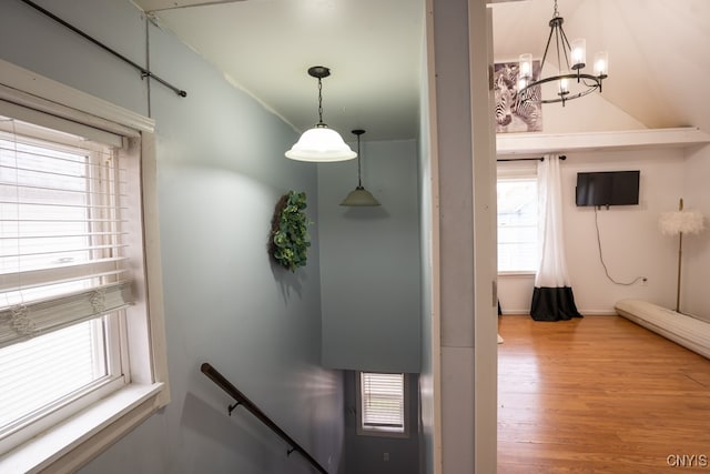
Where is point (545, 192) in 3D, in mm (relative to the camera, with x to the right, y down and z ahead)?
(2458, -573, 4594)

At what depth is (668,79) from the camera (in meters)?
3.58

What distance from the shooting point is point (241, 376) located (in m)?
2.32

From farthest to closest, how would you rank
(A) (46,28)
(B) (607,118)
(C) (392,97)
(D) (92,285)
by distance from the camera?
(B) (607,118), (C) (392,97), (D) (92,285), (A) (46,28)

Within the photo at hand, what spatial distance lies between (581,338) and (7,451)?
449 centimetres

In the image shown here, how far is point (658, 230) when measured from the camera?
4535 mm

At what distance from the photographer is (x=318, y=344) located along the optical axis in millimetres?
4160

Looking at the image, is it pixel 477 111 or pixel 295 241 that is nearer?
pixel 477 111

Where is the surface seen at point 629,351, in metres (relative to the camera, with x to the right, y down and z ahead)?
(2.63, 1.09, 3.40)

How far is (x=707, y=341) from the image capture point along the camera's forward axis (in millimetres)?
3152

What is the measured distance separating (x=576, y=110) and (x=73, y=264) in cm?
526

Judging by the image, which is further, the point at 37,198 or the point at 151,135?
the point at 151,135

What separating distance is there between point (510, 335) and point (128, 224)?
3873mm

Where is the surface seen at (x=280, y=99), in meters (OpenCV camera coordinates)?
(-0.56, -1.02, 2.65)

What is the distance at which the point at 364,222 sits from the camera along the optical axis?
4176 mm

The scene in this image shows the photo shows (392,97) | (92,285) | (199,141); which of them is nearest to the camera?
(92,285)

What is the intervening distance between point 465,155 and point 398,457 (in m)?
5.30

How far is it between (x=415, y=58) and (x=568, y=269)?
3957 millimetres

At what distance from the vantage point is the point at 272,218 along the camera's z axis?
112 inches

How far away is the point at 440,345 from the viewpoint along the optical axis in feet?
4.27

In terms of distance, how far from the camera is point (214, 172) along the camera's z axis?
6.66 ft

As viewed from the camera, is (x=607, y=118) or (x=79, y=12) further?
(x=607, y=118)

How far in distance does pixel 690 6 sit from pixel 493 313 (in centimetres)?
322
